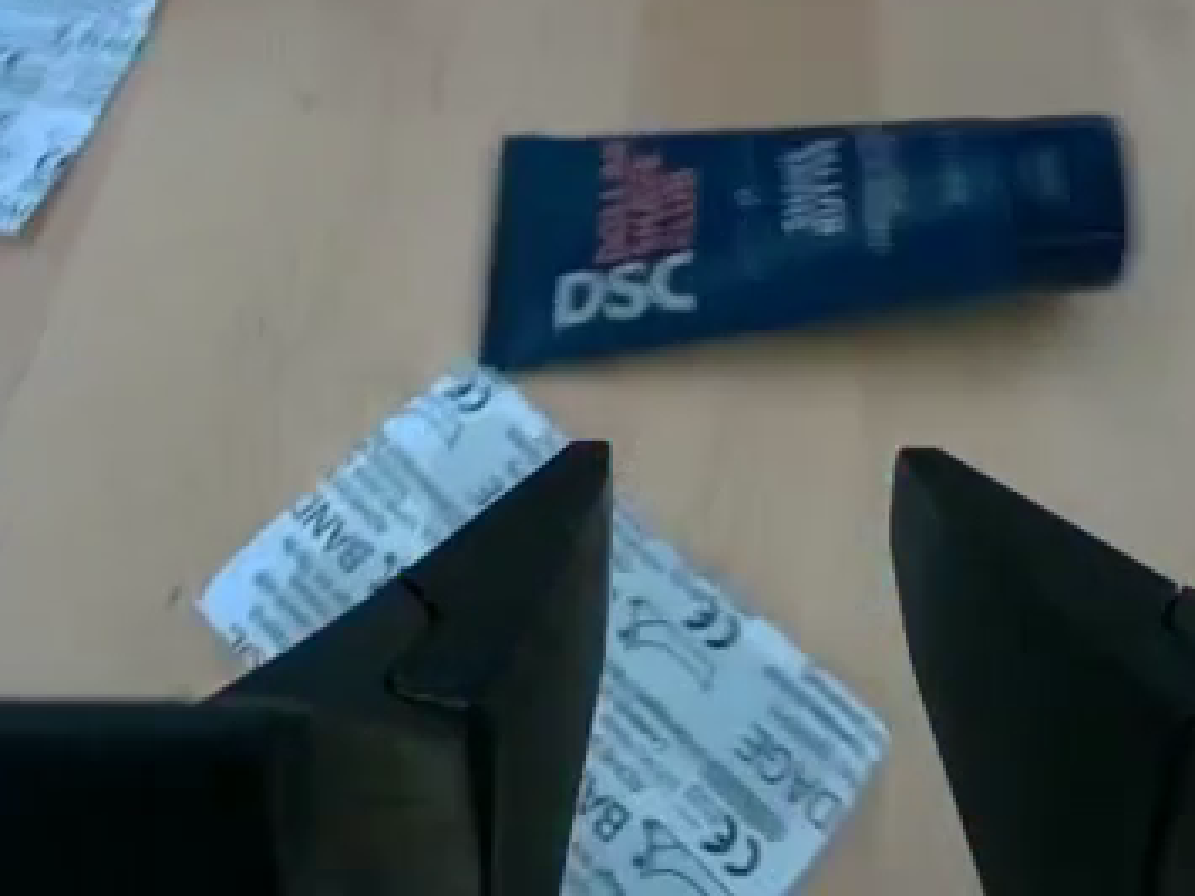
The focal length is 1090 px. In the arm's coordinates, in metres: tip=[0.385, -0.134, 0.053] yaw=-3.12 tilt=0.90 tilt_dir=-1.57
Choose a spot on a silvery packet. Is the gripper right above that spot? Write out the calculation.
Silvery packet: pixel (711, 719)
Going straight down, the gripper lands at: (710, 638)
Error right in the picture ~ 0.000 m
Error up in the picture ~ -0.011 m
Picture right, in the arm's axes = (cos(yaw), sin(yaw)) = (cos(-3.12), sin(-3.12)) = (-1.000, -0.022)
Picture up, in the arm's axes = (-sin(yaw), cos(yaw)) = (0.022, -1.000)
Move = error right * picture right + error up * picture up = 0.000 * (-1.000, -0.022) + (-0.011) * (0.022, -1.000) = (0.000, 0.011) m
New position = tip + move = (0.385, -0.134) + (0.000, 0.011) = (0.385, -0.123) m
Length of the move = sqrt(0.000**2 + 0.011**2) = 0.011 m
Lined up (within 0.02 m)? 0.011 < 0.02, so yes
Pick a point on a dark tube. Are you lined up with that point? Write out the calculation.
Dark tube: pixel (809, 240)
Going straight down, the gripper lands at: (710, 638)
Error right in the picture ~ 0.015 m
Error up in the picture ~ 0.056 m
Picture right, in the arm's axes = (cos(yaw), sin(yaw)) = (cos(-3.12), sin(-3.12)) = (-1.000, -0.022)
Picture up, in the arm's axes = (-sin(yaw), cos(yaw)) = (0.022, -1.000)
Move = error right * picture right + error up * picture up = 0.015 * (-1.000, -0.022) + 0.056 * (0.022, -1.000) = (-0.014, -0.056) m
New position = tip + move = (0.385, -0.134) + (-0.014, -0.056) = (0.371, -0.190) m
Length of the move = sqrt((-0.014)**2 + (-0.056)**2) = 0.058 m
Lined up (within 0.02 m)? 0.058 >= 0.02, so no
